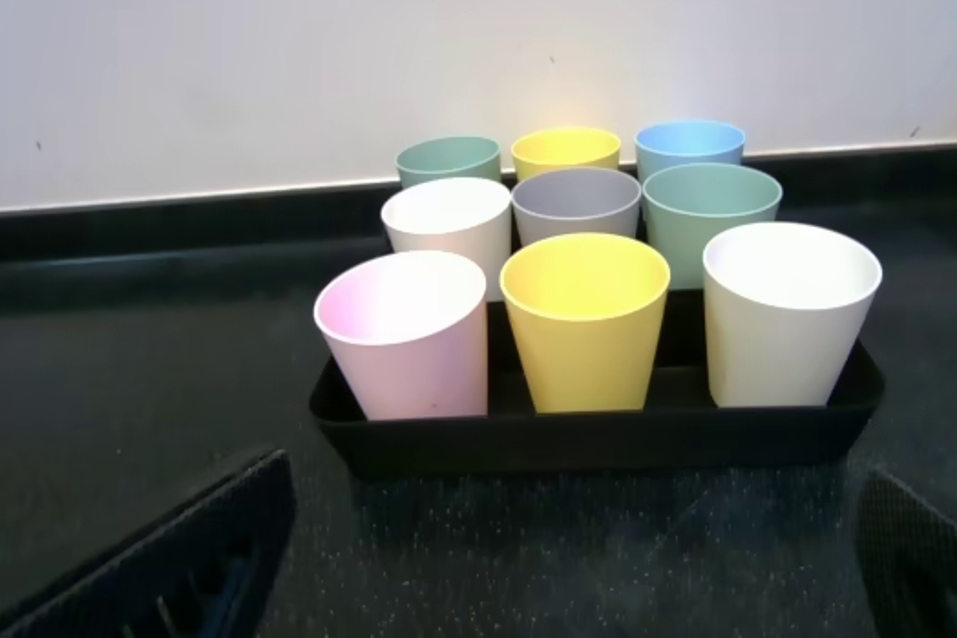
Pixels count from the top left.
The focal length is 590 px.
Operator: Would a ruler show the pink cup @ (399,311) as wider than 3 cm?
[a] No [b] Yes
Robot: b
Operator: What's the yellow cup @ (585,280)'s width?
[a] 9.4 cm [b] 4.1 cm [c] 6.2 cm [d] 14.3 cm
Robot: c
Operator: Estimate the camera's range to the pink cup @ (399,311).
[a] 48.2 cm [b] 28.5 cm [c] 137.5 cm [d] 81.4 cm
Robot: b
